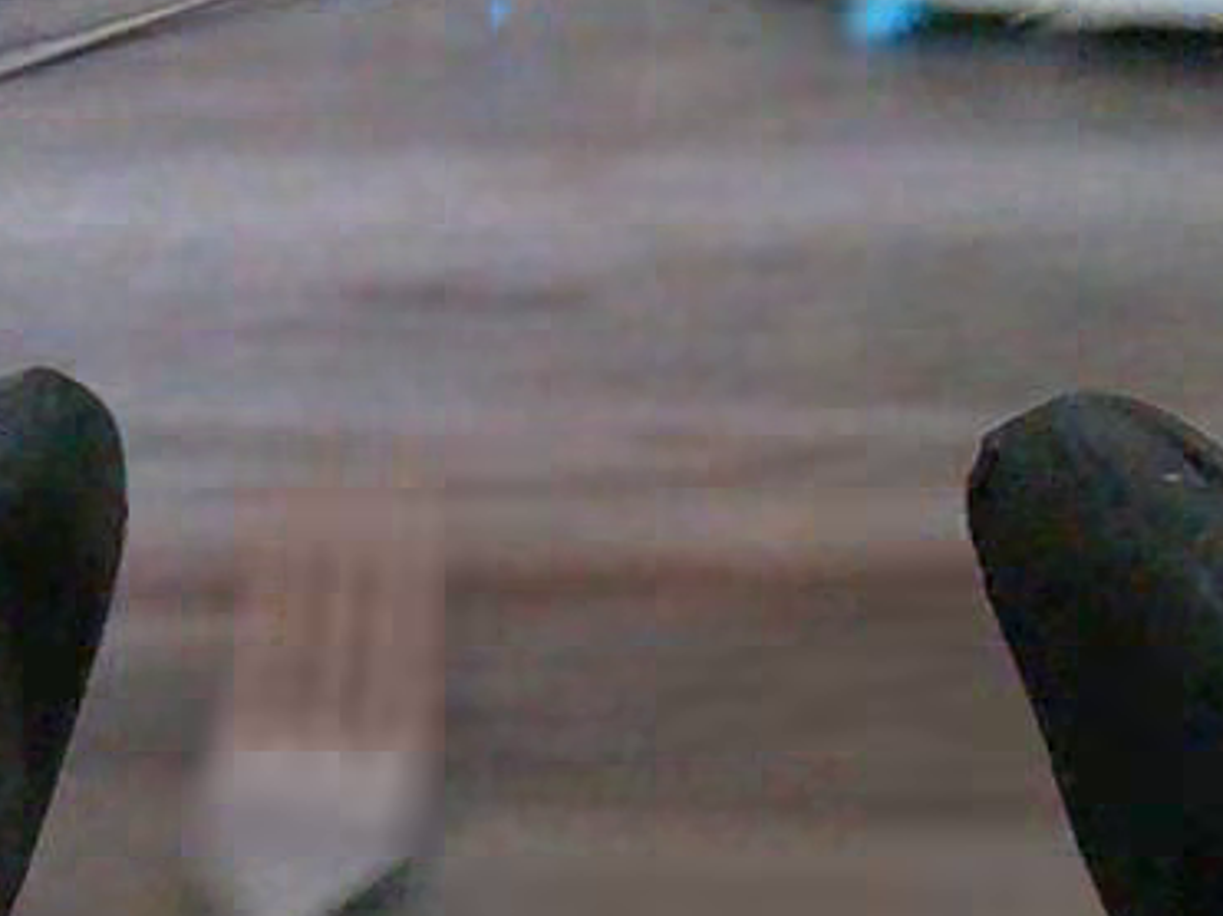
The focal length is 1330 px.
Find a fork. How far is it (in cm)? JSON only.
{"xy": [324, 752], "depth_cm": 15.1}
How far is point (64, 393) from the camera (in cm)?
9.6
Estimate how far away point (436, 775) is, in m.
0.15
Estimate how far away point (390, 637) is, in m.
0.17
